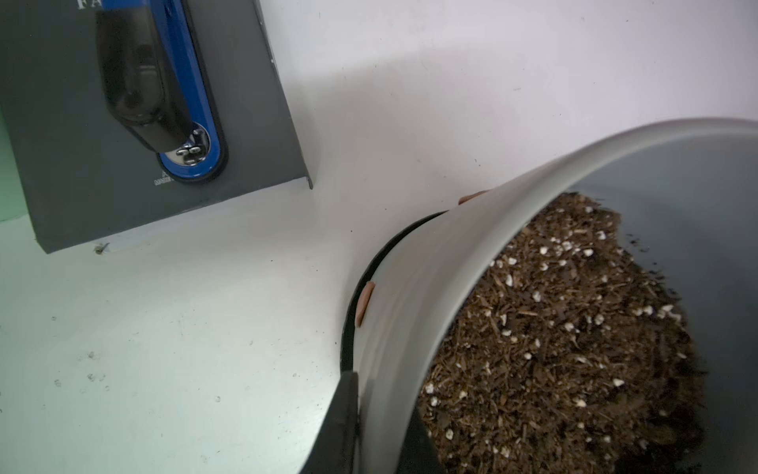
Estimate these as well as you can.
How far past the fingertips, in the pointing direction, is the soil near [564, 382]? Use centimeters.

About 2.2 cm.

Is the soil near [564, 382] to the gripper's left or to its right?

Right.

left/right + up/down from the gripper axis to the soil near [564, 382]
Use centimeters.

9.3 cm right; 3.1 cm down.

